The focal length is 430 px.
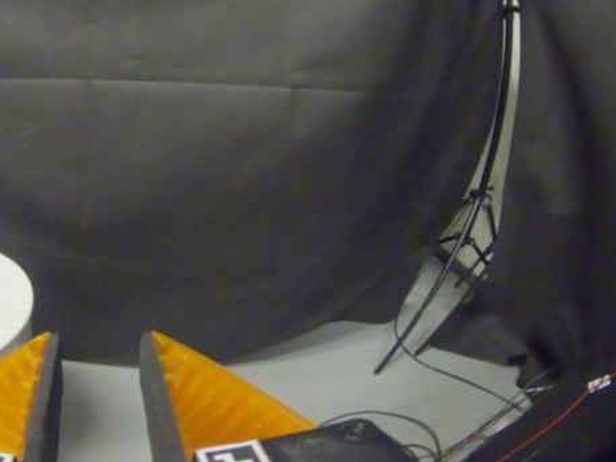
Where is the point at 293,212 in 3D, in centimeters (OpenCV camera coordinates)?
(-3.1, -4.5, 92.8)

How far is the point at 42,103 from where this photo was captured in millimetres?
646

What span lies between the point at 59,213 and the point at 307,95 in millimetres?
571

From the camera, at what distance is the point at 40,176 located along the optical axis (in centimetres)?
72.4

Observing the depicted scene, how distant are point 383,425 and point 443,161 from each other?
77.0 centimetres

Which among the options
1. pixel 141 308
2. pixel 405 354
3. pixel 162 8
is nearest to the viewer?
pixel 162 8

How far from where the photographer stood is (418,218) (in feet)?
3.676

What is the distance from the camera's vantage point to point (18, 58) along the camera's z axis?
1.914 ft

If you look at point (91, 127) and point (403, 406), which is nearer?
point (91, 127)

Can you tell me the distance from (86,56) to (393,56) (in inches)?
23.57

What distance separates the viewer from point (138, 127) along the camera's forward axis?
727mm

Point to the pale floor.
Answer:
(99, 459)

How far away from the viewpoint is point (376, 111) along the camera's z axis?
85.9 cm

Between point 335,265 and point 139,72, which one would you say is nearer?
point 139,72

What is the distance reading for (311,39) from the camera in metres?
0.727

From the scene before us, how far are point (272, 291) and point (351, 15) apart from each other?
714 mm

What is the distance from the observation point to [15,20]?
543 millimetres

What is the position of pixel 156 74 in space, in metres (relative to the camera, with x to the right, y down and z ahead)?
(-0.258, -0.318, 0.681)
